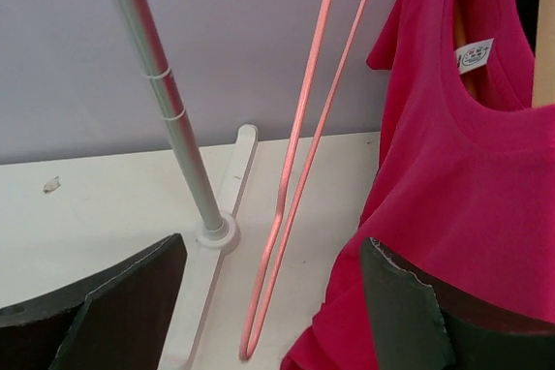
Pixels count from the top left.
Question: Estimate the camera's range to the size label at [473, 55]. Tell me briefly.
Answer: Estimated at 23.9cm.

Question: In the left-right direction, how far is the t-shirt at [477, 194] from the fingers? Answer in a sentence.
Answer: That's 10.7cm to the right.

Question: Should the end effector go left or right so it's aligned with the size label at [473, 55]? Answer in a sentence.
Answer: I'd say right.

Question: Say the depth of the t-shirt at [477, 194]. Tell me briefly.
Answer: 20.1cm, roughly.

